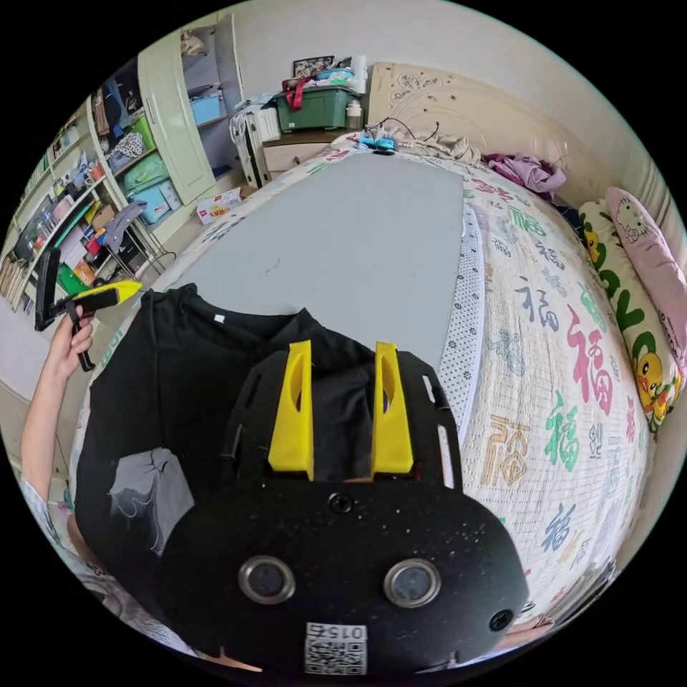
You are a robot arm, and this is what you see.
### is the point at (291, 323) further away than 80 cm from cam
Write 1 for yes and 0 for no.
0

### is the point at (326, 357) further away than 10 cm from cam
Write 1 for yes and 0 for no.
1

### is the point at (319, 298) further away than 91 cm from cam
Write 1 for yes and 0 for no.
0

